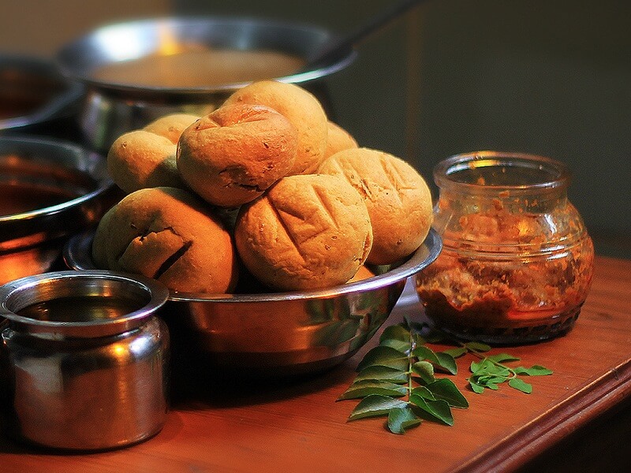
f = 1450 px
Does the glass jar at x=505, y=249 surpass 200 millimeters in width? Write 1 for yes and 0 for no. 0
Between the pot of soup at x=186, y=67 and the curry leaf sprig at x=418, y=381, which is further from where the shot was taken? pot of soup
